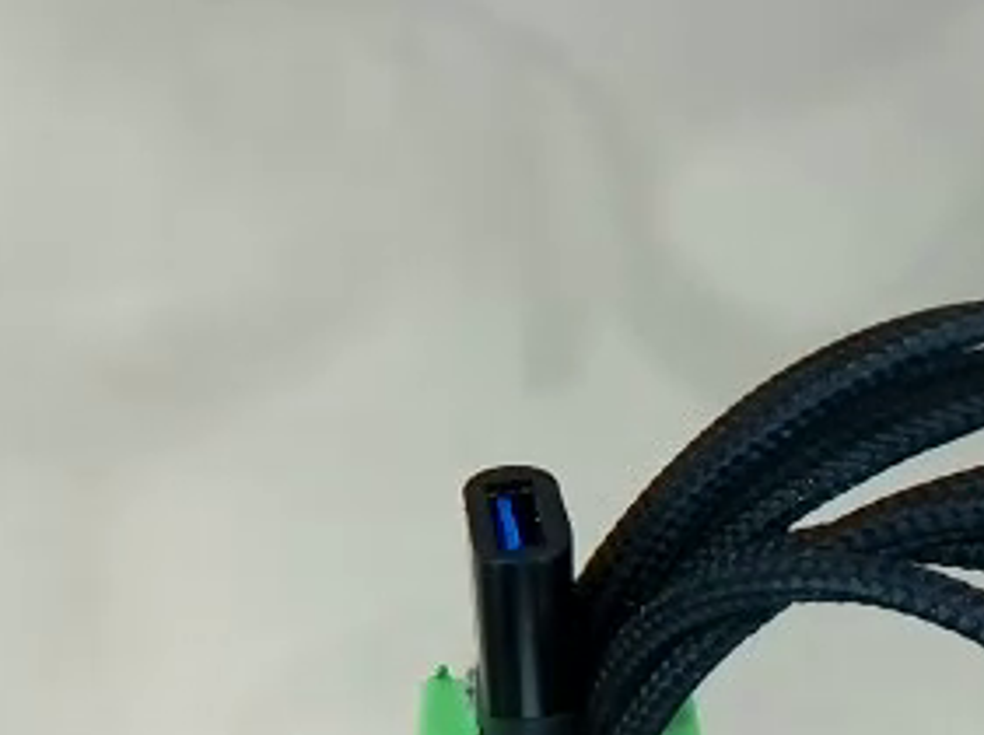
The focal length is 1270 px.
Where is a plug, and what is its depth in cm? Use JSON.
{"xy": [523, 586], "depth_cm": 13.0}
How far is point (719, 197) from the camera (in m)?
0.262
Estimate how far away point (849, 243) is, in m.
0.267
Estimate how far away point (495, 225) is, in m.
0.262
